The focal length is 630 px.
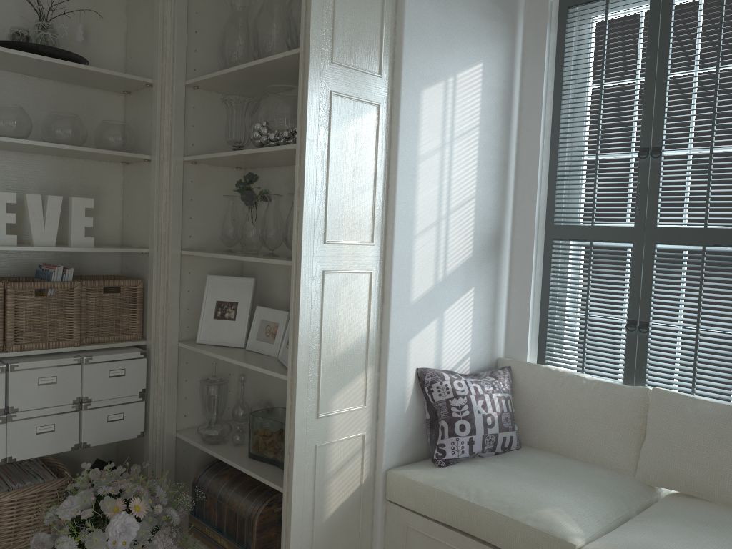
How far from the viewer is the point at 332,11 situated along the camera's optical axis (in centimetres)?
212

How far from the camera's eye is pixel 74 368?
2.54 m

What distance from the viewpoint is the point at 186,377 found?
2.88 m

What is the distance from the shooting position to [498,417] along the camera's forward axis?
8.33 ft

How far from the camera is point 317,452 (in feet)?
7.24

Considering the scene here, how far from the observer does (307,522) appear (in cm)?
220

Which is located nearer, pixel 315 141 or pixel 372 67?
pixel 315 141

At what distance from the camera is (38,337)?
2.52m

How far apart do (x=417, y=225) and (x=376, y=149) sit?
0.34 meters

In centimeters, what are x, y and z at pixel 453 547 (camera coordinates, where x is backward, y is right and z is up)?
(-219, 30, -94)

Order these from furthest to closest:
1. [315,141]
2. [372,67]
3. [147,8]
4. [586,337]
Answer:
[147,8] → [586,337] → [372,67] → [315,141]

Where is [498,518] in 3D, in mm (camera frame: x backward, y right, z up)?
(-2057, 430, -792)

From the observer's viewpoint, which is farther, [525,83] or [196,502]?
[525,83]

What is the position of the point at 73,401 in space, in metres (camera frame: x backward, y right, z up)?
(-2.55, -1.18, -0.51)

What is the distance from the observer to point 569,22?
105 inches

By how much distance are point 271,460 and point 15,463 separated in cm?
116

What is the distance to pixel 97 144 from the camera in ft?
8.92

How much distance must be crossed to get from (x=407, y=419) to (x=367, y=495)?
322 millimetres

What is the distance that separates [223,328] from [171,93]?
104 centimetres

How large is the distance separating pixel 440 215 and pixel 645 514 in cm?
128

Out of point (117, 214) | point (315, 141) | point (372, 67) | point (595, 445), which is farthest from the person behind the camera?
point (117, 214)

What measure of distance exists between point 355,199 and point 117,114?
143 centimetres
